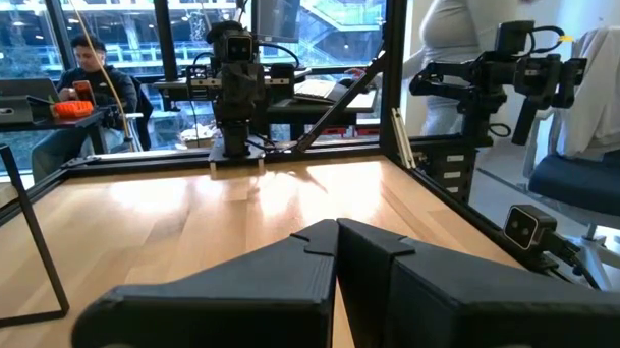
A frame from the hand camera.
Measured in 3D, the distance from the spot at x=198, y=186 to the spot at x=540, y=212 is 0.576 m.
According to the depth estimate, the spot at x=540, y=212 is 0.426 m from the camera.
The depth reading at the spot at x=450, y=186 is 0.970 m.
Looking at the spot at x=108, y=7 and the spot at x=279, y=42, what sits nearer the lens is the spot at x=279, y=42.
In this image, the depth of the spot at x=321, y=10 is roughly 2.818 m.
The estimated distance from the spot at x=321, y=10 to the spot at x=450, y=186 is 2.360 m.
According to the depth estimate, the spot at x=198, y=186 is 0.663 m from the camera.
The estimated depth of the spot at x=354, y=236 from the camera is 0.081 m.
